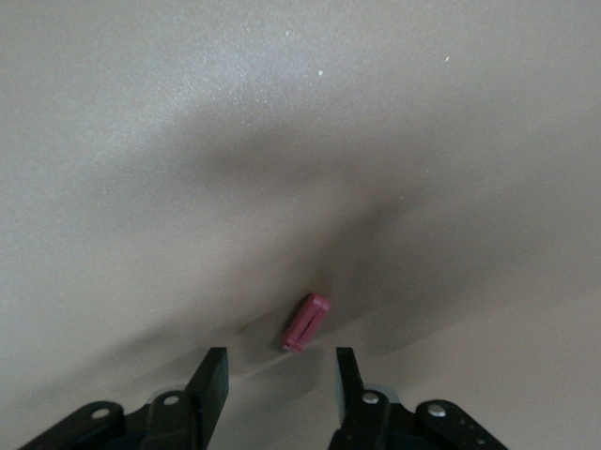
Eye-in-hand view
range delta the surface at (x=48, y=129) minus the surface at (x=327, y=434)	-44 mm
